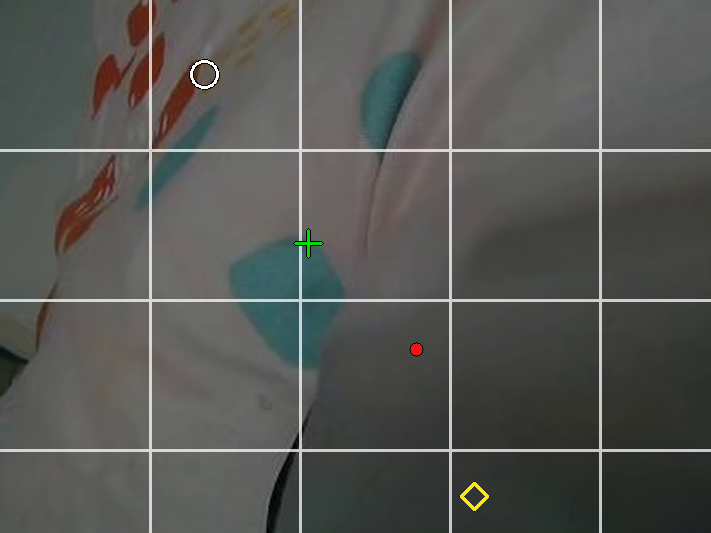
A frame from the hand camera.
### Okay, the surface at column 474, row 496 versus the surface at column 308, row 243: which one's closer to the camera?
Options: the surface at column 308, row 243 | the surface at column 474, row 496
the surface at column 474, row 496

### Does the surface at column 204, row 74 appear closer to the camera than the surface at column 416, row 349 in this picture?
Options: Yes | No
No

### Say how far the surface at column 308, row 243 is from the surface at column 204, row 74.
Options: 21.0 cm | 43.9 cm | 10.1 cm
10.1 cm

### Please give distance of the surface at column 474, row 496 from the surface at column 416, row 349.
1.9 cm

